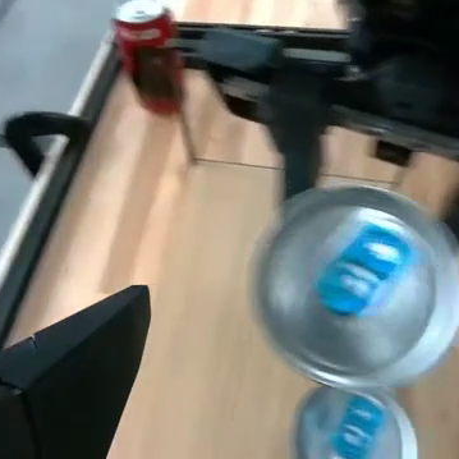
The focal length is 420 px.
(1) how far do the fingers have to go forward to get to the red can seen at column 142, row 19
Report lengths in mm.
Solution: About 367 millimeters.
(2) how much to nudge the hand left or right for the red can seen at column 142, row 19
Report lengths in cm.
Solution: It's 12.7 centimeters left.
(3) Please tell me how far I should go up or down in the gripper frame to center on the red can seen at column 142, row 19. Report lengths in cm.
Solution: It's 11.5 centimeters up in the gripper's frame.
